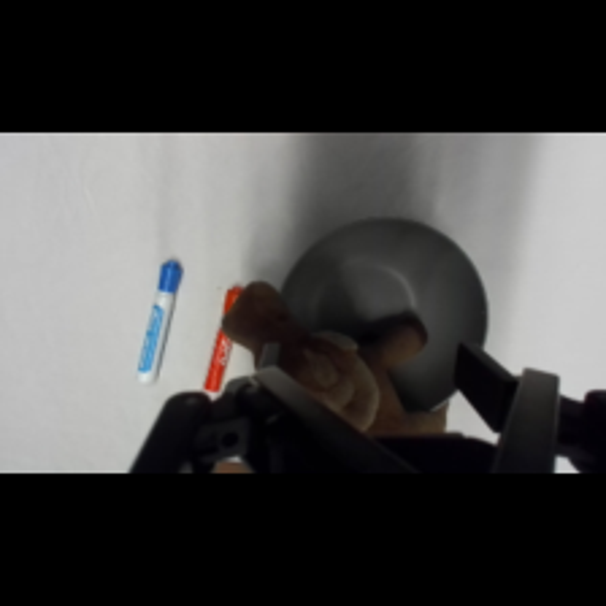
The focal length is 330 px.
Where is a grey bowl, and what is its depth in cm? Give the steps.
Pixel: (363, 280)
Endpoints: (369, 336), (447, 239)
Span in pixels = √((447 − 369)² + (336 − 239)²) = 124 px
Physical span ≈ 11.6 cm
Distance = focal length × physical span ÷ span in pixels = 330 × 11.6 ÷ 124 = 30.9 cm
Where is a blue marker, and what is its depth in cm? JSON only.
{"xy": [171, 274], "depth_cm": 31.3}
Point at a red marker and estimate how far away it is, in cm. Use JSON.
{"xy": [223, 350], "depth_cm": 32.1}
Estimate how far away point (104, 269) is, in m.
0.32
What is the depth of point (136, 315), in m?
0.33
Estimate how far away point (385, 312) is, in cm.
32.5
